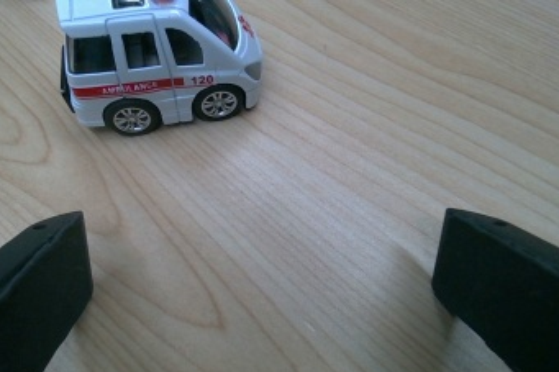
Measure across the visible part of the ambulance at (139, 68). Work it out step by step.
Real size ≈ 6.0 cm
Edges: (61, 68), (261, 68)
Apparent size = 261 − 61 = 200 px
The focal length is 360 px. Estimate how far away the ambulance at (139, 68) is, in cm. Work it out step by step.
Depth = focal length × real size ÷ apparent size = 360 × 6.0 ÷ 200 = 10.8 cm
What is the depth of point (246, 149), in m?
0.118
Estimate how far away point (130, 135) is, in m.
0.120
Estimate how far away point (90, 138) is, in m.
0.120
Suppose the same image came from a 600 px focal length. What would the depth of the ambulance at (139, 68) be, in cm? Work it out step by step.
Depth = focal length × real size ÷ apparent size = 600 × 6.0 ÷ 200 = 18.0 cm
